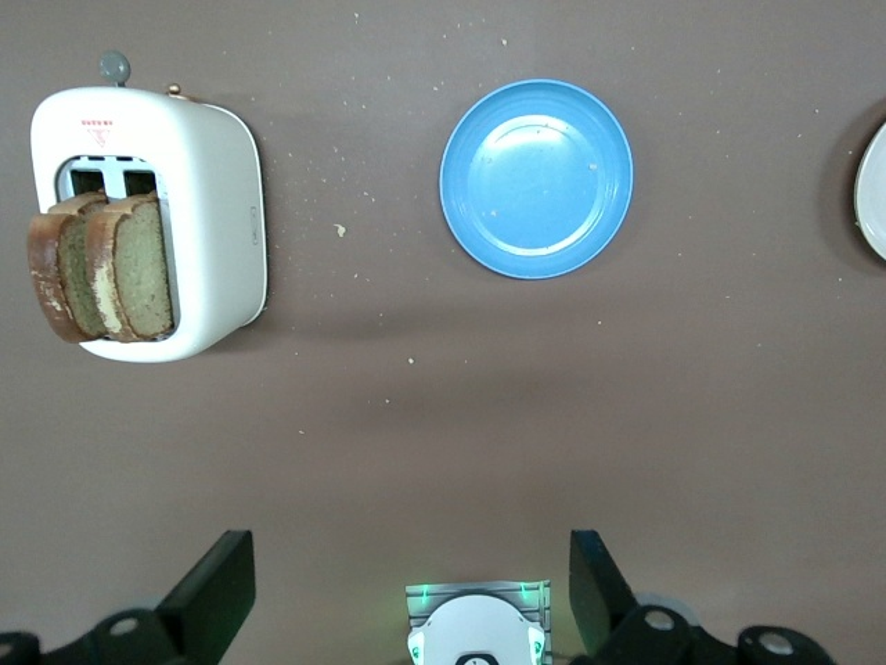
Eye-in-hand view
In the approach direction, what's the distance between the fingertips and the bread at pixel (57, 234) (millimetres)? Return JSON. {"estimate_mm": 216}
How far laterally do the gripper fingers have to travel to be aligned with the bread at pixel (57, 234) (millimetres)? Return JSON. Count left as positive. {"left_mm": 262}
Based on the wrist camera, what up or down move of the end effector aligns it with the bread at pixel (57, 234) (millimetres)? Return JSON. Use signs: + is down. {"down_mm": -116}
